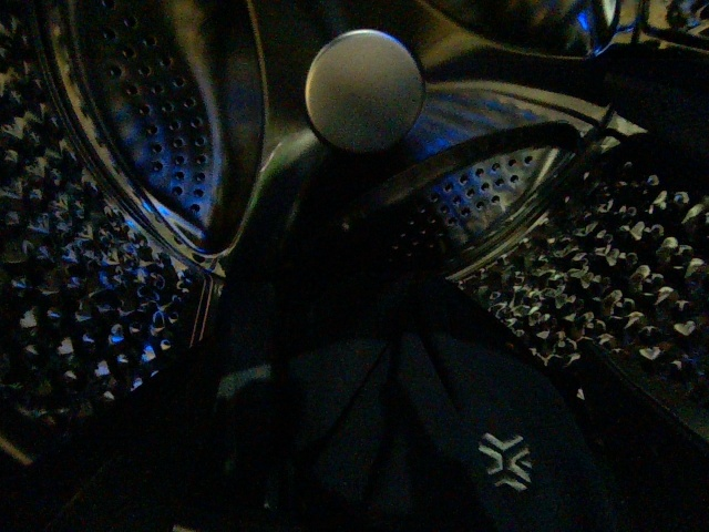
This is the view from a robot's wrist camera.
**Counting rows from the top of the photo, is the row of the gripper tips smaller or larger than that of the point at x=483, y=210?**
The row number is larger for the gripper tips.

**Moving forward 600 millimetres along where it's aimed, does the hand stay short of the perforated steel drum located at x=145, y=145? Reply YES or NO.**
NO

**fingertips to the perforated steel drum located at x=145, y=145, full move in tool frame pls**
It's 191 millimetres left, 29 millimetres down and 306 millimetres forward in the gripper's frame.

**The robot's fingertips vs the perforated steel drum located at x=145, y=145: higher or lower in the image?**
The robot's fingertips are lower in the image.

